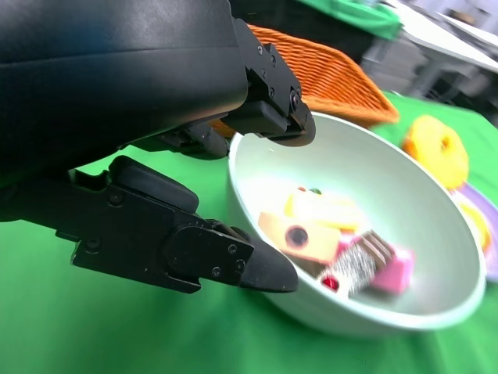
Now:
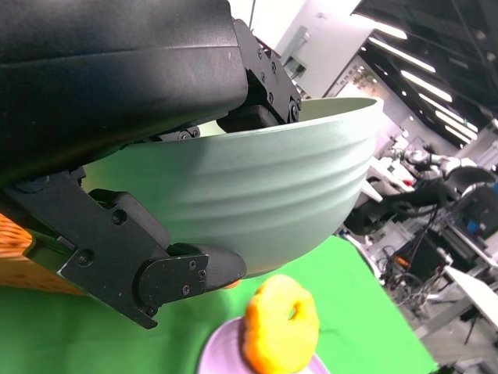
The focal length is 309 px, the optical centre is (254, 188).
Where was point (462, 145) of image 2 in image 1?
out of view
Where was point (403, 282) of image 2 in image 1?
out of view
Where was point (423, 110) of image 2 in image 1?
out of view
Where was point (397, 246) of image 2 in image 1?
out of view
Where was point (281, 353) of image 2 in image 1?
[439, 173]
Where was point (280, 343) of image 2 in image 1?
[437, 166]
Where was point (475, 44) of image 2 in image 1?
out of view
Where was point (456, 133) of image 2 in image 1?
out of view
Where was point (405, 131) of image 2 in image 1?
out of view
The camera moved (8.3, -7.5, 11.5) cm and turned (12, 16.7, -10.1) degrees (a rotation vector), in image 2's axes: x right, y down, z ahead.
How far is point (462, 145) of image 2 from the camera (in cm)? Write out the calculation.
Match in image 1: out of view, so can't triangulate
Estimated depth ≈ 488.9 cm
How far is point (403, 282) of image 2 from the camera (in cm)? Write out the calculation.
Match in image 1: out of view, so can't triangulate
Estimated depth ≈ 275.5 cm
